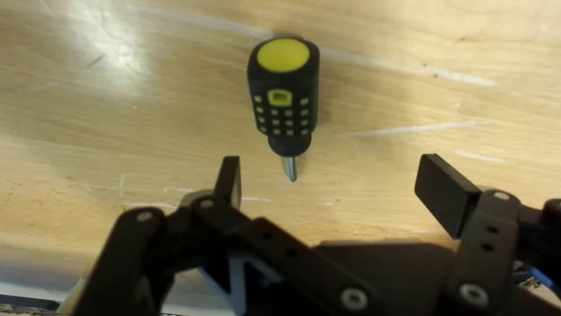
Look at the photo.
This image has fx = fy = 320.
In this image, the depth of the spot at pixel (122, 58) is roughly 170 mm.
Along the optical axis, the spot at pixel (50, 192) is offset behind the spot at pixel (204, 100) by 79 mm.
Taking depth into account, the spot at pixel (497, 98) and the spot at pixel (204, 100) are 160 mm apart.
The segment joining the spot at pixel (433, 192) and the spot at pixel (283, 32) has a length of 102 mm.
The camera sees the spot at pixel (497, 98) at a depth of 172 mm.
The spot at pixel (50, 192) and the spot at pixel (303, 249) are 267 mm apart.
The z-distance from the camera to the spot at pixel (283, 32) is 153 mm.
